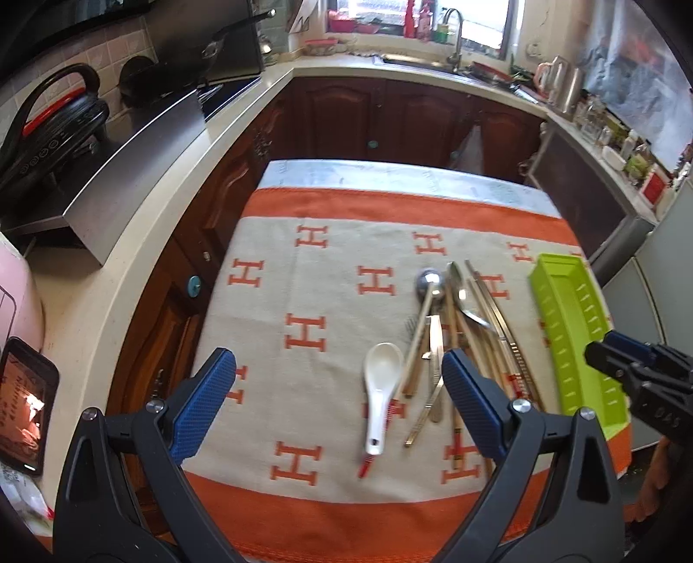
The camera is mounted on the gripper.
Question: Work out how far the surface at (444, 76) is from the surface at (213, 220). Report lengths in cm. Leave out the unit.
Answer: 97.6

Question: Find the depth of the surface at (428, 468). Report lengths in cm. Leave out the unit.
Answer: 20.8

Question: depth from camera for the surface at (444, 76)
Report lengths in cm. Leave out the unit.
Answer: 76.8

